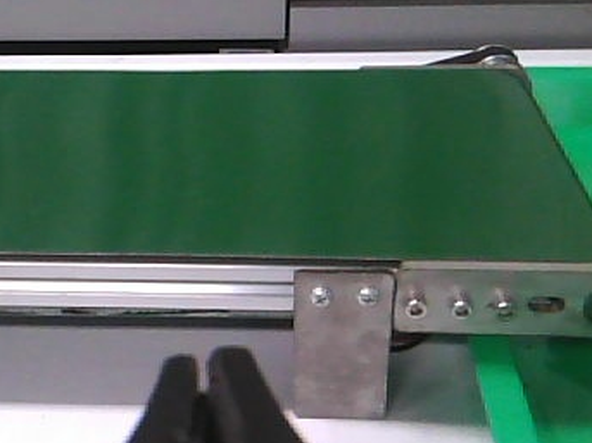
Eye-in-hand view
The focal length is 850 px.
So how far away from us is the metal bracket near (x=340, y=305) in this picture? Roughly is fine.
0.29 meters
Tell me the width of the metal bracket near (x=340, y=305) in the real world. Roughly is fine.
0.03 meters
